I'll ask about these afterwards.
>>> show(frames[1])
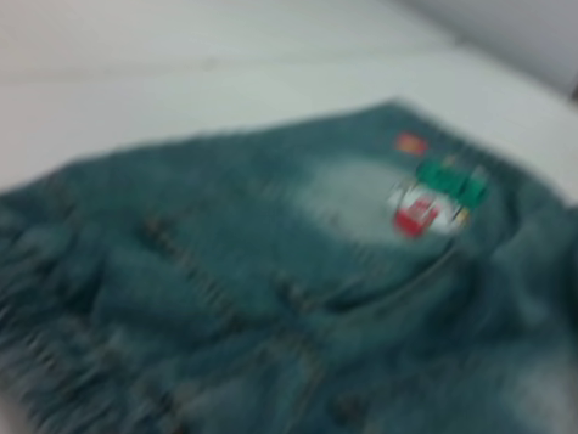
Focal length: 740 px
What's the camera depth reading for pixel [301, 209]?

48.4 cm or so.

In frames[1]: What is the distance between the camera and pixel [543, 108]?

Around 91.9 cm.

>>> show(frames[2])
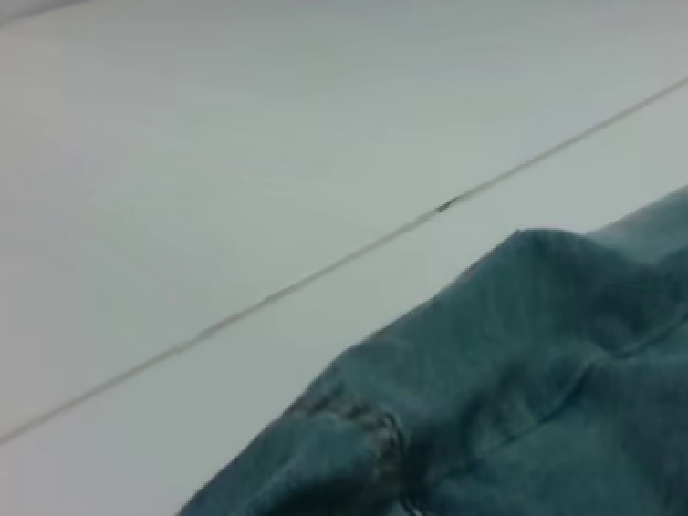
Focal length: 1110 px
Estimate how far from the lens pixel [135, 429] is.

Maybe 37.3 cm.

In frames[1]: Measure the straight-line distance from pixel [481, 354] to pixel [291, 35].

I get 48.7 cm.

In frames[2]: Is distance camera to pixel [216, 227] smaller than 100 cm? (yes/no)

yes

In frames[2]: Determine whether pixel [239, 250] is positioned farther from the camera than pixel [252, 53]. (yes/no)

no

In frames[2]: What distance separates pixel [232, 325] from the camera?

Its depth is about 43.4 cm.

